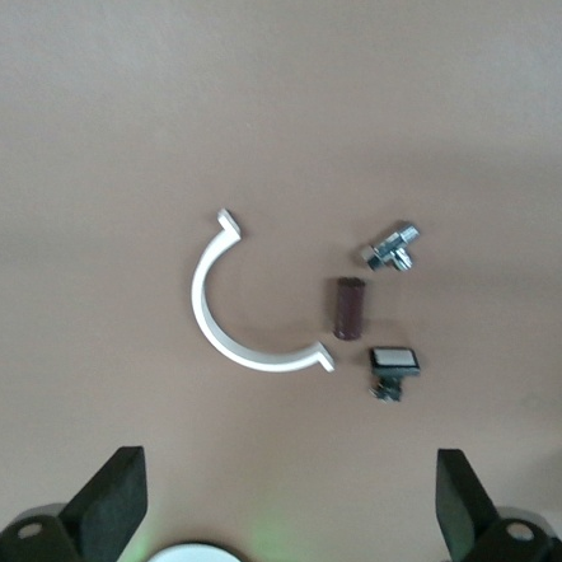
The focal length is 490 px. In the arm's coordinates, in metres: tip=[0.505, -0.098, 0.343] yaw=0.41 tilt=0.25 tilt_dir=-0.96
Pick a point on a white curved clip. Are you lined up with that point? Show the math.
White curved clip: pixel (265, 361)
Spot straight below the gripper: (292, 237)
Error right in the picture ~ -0.035 m
Error up in the picture ~ -0.132 m
Picture right, in the arm's axes = (cos(yaw), sin(yaw)) = (cos(0.41), sin(0.41)) = (0.917, 0.399)
Picture up, in the arm's axes = (-sin(yaw), cos(yaw)) = (-0.399, 0.917)
Move = error right * picture right + error up * picture up = -0.035 * (0.917, 0.399) + (-0.132) * (-0.399, 0.917) = (0.021, -0.135) m
Target = tip + move = (0.505, -0.098) + (0.021, -0.135) = (0.526, -0.233) m
Length of the move = sqrt(0.021**2 + (-0.135)**2) = 0.137 m
Lined up (within 0.02 m)? 0.137 >= 0.02, so no
